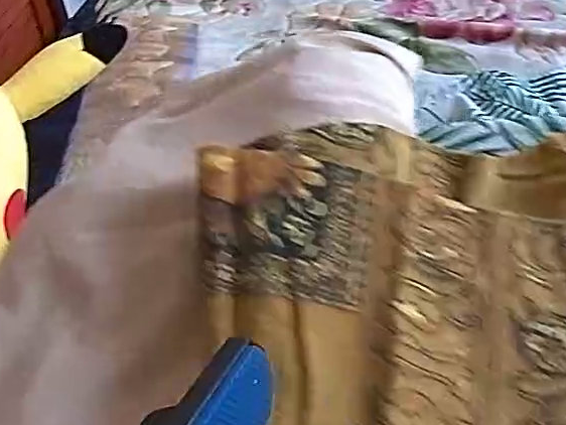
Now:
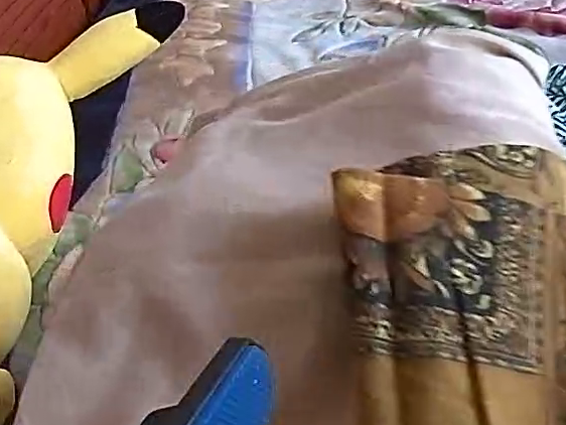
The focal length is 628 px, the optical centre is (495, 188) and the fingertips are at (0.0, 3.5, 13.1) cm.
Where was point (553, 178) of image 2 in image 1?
[392, 151]
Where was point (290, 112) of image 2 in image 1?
[185, 109]
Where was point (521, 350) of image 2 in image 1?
[341, 291]
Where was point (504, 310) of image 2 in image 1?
[329, 258]
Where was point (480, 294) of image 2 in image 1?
[308, 244]
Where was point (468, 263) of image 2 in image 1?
[301, 219]
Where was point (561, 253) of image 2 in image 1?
[389, 212]
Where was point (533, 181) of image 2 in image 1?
[369, 153]
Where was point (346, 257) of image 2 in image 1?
[202, 217]
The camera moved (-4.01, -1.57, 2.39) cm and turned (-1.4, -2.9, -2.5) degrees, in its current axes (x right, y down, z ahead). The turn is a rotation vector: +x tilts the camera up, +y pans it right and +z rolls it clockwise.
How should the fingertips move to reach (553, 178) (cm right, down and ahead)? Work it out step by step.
Same point in image 1: (392, 151)
Lens distortion: small
With the camera's turn undone = (392, 151) rotated by (1.4, 2.9, 2.5) degrees = (426, 132)
Parallax in x = 426 - 553 = -127 px
Pixels from centre = 426 - 495 = -69 px
Depth = (focal length * move right - pixels from centre * move ahead) / parallax = (628 * (-4.01) - (-69) * 2.39) / (-127) = (-2518.28 - (-164.91)) / (-127) = -2353.37 / (-127) = 18.5 cm
Right of the camera = (x - centre x) * depth / focal length = (553 - 495) * 18.5 / 628 = 1.7 cm
Down from the camera = (y - centre y) * depth / focal length = (178 - 188) * 18.5 / 628 = -0.3 cm
Offset = (right, down, depth) - fingertips = (1.7, -0.3, 18.5) - (0.0, 3.5, 13.1) = (1.7, -3.8, 5.4) cm
Between the fingers? no
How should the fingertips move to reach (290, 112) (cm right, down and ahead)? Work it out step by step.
Same point in image 1: (185, 109)
Lens distortion: too large to triangulate
Estimated depth ≈ 20.4 cm
Right of the camera ≈ -7.0 cm
Down from the camera ≈ -2.6 cm
Offset = (right, down, depth) - fingertips = (-7.0, -2.6, 20.4) - (0.0, 3.5, 13.1) = (-7.0, -6.1, 7.3) cm
Between the fingers? no
